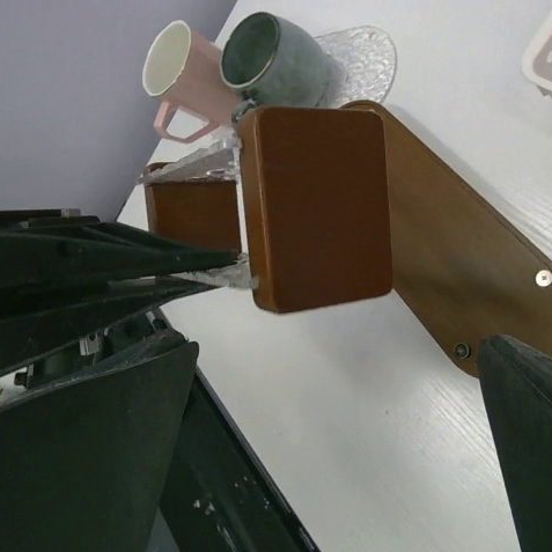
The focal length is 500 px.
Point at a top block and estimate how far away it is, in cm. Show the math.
Position in the image: (316, 208)
Edge pixels: (309, 109), (321, 305)
Size in pixels = √((321 - 309)² + (305 - 109)²) = 196 px
Actual size ≈ 7.6 cm
Distance = focal length · actual size / size in pixels = 500 · 7.6 / 196 = 19.4 cm
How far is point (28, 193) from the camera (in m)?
0.70
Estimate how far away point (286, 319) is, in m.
0.51
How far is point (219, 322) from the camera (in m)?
0.57
